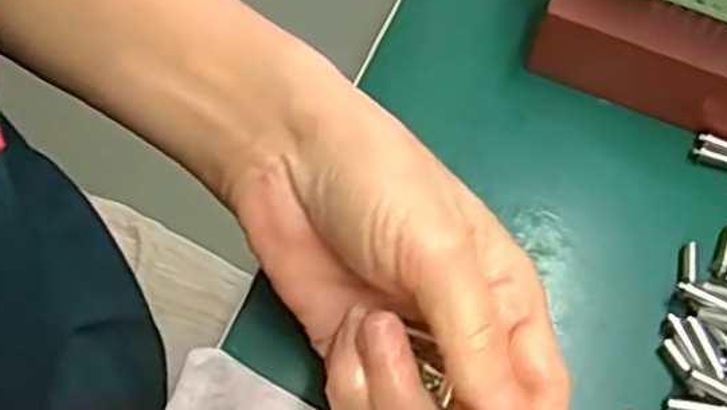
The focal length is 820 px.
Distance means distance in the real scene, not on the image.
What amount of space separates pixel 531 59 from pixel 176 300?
0.236 m

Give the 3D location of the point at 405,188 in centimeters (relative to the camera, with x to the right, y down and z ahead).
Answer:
(1.1, -0.4, 21.6)

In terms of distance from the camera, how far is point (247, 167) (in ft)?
0.789

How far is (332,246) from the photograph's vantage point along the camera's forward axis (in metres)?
0.232

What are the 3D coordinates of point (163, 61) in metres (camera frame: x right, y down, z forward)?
(-0.062, -0.046, 0.267)

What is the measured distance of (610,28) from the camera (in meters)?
0.286

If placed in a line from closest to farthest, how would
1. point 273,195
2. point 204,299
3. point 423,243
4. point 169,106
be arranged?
1. point 423,243
2. point 273,195
3. point 169,106
4. point 204,299

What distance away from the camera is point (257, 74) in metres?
0.248

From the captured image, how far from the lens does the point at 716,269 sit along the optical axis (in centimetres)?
28.3

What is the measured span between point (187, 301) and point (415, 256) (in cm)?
26.5

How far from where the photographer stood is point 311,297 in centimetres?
24.0

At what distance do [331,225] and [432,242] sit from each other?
0.029m

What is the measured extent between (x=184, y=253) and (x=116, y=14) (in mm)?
226

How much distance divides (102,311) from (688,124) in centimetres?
26.7

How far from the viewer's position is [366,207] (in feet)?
0.707

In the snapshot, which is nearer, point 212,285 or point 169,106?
point 169,106

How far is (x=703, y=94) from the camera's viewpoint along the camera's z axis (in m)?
0.306

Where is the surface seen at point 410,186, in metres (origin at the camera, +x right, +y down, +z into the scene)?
(0.013, -0.005, 0.217)

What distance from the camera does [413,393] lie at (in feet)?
0.717

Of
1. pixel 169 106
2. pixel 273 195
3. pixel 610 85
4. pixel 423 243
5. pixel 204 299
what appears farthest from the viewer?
pixel 204 299

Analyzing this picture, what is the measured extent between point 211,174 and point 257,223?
0.091 feet

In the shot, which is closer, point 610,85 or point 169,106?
point 169,106

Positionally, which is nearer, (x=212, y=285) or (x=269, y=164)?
(x=269, y=164)
